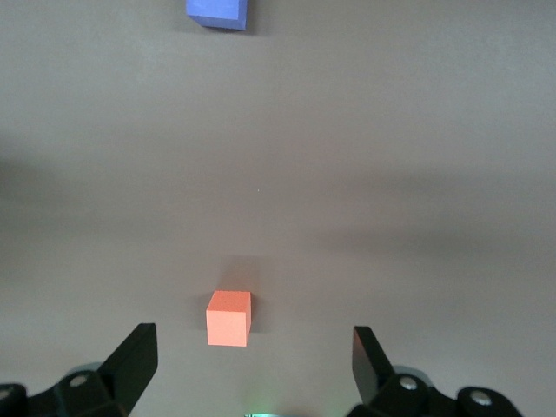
Which sideways direction is away from the blue block at pixel (213,13) for the gripper, left or right?
Right.
Does the orange block at pixel (228,310) lie to the left of the gripper? True or false?
True.
Toward the orange block at pixel (228,310) in the image: is the blue block at pixel (213,13) moved up or down?
Down.
